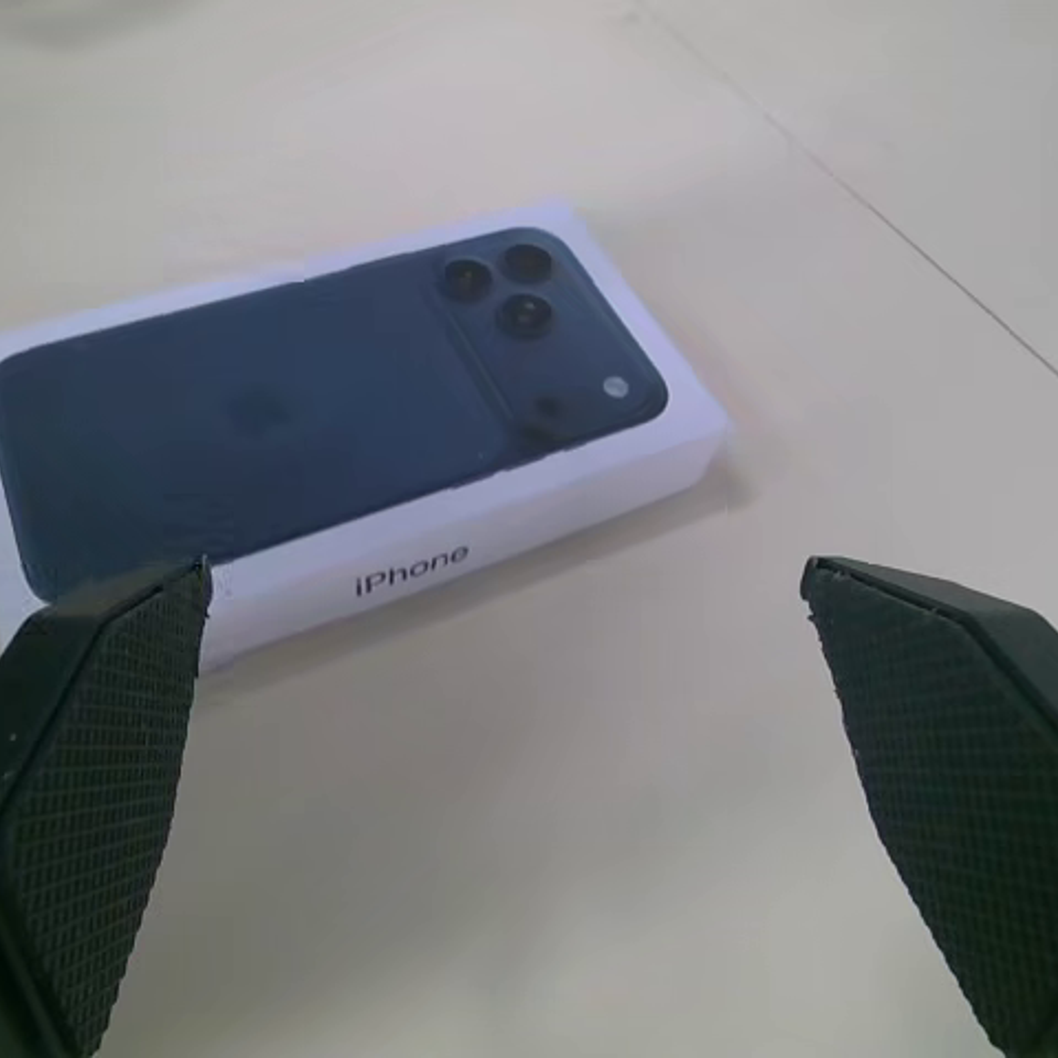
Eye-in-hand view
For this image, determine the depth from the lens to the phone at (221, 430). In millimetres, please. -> 203
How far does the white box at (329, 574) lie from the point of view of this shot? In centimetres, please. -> 18.8
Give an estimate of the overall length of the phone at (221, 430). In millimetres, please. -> 157
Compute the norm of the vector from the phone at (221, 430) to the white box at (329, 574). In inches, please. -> 1.8
